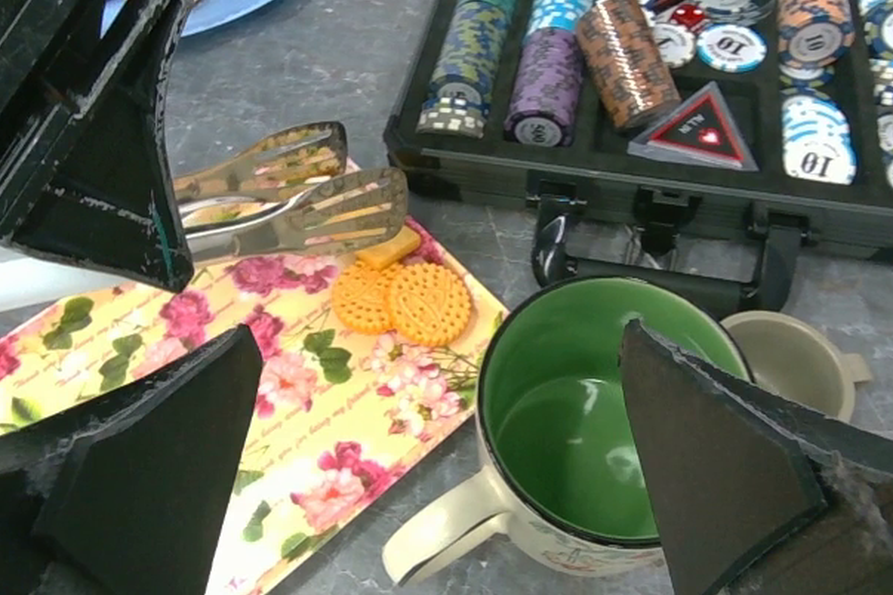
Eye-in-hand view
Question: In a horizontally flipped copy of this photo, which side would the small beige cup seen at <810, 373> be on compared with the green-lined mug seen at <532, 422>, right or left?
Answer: left

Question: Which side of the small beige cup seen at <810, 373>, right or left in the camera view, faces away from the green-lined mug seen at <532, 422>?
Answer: right

